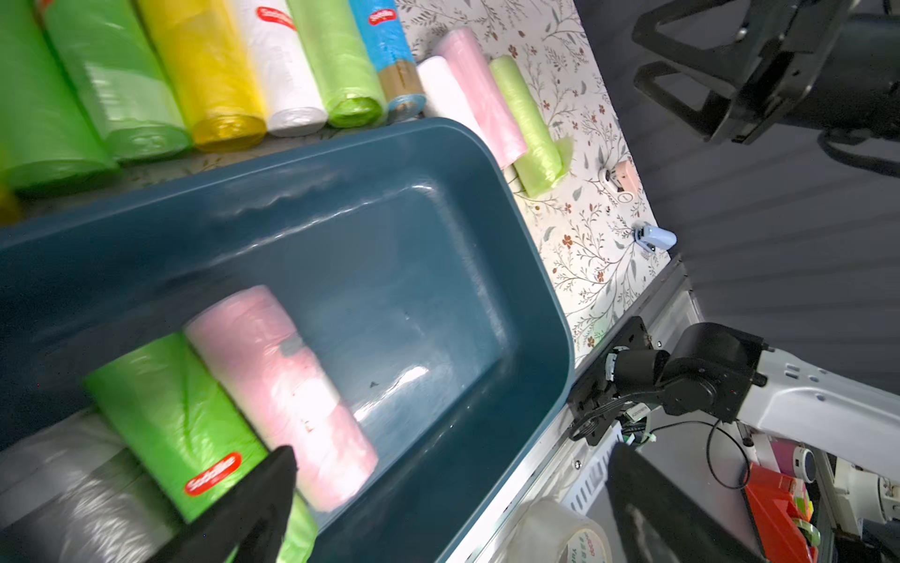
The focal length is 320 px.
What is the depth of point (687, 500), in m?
0.071
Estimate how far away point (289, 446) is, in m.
0.092
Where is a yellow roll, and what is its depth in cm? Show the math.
Location: (192, 30)
Edge pixels: (172, 82), (243, 52)
Apparent size = √((243 - 172)² + (82 - 52)²) = 77 px
Physical size ≈ 4.7 cm
Distance = focal length · physical size / apparent size = 320 · 4.7 / 77 = 19.5 cm
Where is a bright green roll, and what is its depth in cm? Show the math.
Location: (348, 83)
Edge pixels: (311, 69), (366, 50)
Apparent size = √((366 - 311)² + (69 - 50)²) = 58 px
Physical size ≈ 4.6 cm
Distance = focal length · physical size / apparent size = 320 · 4.6 / 58 = 25.4 cm
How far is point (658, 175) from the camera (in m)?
0.575
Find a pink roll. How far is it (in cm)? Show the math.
Location: (245, 338)
Edge pixels: (220, 301), (353, 495)
Apparent size = √((353 - 220)² + (495 - 301)²) = 235 px
Physical size ≈ 12.9 cm
Distance = focal length · physical size / apparent size = 320 · 12.9 / 235 = 17.6 cm
